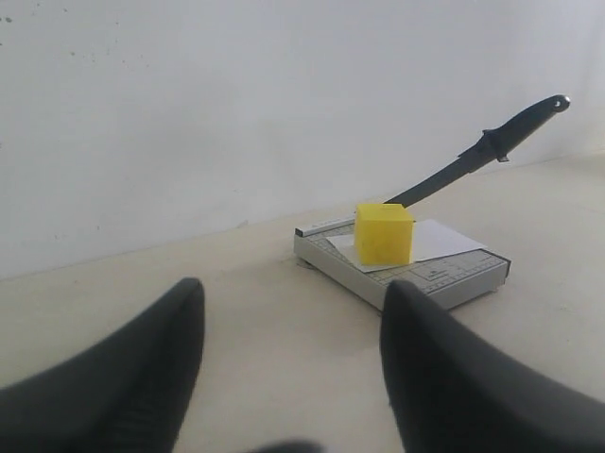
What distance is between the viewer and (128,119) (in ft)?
2.090

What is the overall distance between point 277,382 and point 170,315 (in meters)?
0.368

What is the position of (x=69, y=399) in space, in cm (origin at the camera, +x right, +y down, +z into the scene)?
(-3.0, 2.5, 6.1)

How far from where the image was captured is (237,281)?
609 mm

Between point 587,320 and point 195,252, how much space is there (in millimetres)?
509

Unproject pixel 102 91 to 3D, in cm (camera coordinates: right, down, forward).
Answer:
(-25.8, -14.9, 61.2)

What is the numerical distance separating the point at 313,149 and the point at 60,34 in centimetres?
40.3

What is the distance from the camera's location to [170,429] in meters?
0.093

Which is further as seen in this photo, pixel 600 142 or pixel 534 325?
pixel 600 142

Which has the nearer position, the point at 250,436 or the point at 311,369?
the point at 250,436

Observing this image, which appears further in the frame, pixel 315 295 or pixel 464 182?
pixel 464 182

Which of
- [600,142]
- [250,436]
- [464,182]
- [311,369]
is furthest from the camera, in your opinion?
[600,142]

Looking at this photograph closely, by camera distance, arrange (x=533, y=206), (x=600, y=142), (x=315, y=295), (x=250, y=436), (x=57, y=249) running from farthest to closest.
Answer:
(x=600, y=142) > (x=533, y=206) > (x=57, y=249) > (x=315, y=295) > (x=250, y=436)

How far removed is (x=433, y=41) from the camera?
0.854 meters

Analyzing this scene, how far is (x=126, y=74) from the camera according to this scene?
618 mm

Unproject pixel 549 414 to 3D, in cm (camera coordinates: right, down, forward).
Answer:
(3.2, 2.7, 6.0)

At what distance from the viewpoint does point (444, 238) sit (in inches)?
25.23

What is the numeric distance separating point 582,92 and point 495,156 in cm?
72.5

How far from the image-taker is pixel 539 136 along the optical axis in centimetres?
108.8

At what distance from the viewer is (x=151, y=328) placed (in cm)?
8.7

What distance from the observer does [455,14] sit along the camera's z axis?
859 millimetres

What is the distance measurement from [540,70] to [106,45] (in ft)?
2.915

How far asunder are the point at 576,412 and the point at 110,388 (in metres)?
0.062
